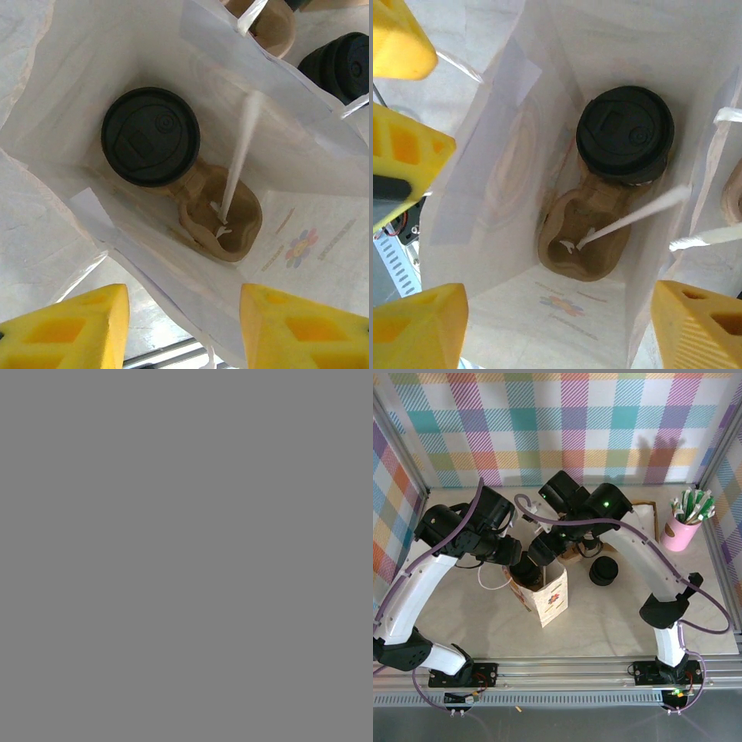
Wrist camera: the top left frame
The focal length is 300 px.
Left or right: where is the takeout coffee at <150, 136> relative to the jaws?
To reach the takeout coffee at <150, 136>, the hand has to go left.
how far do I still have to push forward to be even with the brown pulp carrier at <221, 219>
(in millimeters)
Projected onto the approach axis, the distance from the fingertips to the brown pulp carrier at <221, 219> comes to 271 mm.
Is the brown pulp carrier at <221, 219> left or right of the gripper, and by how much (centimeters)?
The side offset from the fingertips to the brown pulp carrier at <221, 219> works out to 5.2 cm right.
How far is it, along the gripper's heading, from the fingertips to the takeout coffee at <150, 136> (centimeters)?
Counting only the direction the gripper points, the takeout coffee at <150, 136> is ahead of the jaw tips by 18.2 cm.
